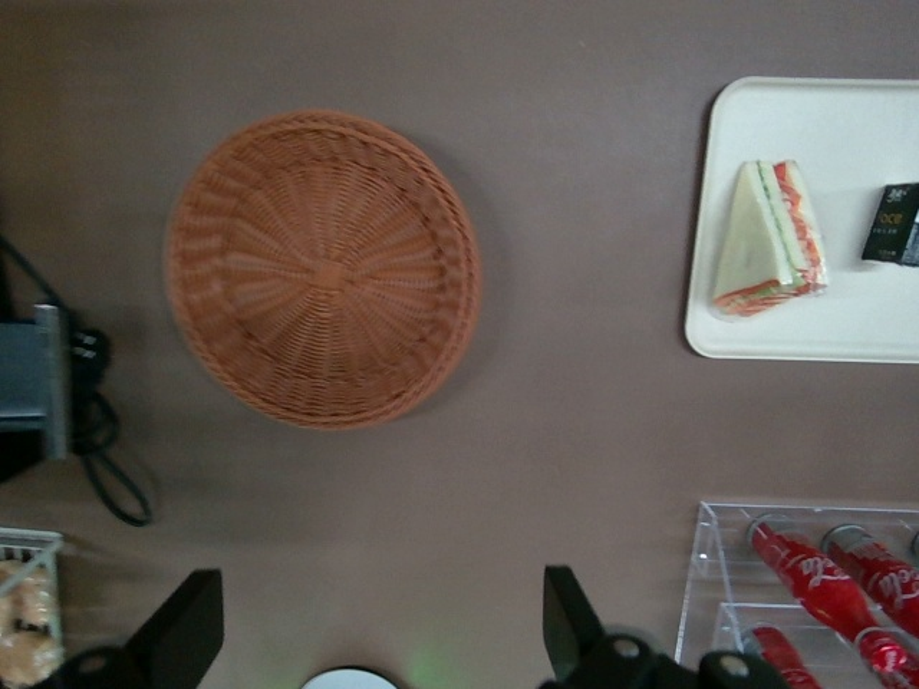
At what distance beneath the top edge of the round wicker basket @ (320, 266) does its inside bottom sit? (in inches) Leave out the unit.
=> 1.6
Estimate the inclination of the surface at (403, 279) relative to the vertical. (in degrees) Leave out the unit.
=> 87
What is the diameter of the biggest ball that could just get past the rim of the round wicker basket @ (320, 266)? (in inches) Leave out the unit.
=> 10.7
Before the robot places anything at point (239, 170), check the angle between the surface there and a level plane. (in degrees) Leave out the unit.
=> 47
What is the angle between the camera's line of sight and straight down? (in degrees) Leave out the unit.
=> 13
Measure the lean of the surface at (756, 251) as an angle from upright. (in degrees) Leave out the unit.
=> 4
